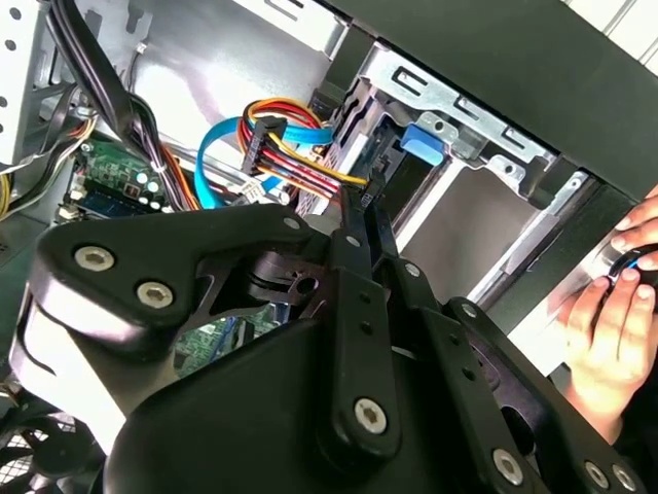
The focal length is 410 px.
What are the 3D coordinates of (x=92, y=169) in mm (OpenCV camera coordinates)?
(-177, -56, 303)

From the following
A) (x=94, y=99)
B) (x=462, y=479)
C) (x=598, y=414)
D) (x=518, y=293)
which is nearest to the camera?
(x=462, y=479)

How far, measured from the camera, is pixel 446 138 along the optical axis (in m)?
0.157

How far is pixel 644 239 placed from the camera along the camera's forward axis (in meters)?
0.348

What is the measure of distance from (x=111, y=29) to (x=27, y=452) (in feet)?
1.055

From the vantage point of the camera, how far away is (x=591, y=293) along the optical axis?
382 mm

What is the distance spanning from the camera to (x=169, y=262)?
7.7 centimetres

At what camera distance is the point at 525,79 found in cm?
13.4

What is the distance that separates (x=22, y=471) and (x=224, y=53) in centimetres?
34.8

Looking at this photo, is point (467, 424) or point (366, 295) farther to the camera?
point (366, 295)

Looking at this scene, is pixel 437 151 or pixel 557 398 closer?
pixel 557 398

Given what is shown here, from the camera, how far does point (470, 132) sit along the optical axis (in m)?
0.158

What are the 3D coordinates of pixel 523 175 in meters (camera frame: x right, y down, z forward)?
(0.080, -0.028, 0.165)

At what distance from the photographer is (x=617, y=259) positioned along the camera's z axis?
14.70 inches

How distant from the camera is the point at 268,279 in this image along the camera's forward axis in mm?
111

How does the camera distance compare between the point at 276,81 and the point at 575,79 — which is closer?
the point at 575,79

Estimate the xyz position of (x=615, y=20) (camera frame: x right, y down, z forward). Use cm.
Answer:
(20.1, -15.7, 28.1)

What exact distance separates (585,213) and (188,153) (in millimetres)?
267

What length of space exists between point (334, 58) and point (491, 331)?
0.097 metres

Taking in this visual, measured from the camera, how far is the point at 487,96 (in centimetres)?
13.6

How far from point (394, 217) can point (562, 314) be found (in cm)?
32.2

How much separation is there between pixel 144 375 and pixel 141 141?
20.4 cm

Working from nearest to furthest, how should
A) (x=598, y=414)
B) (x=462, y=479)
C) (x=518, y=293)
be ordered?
1. (x=462, y=479)
2. (x=518, y=293)
3. (x=598, y=414)
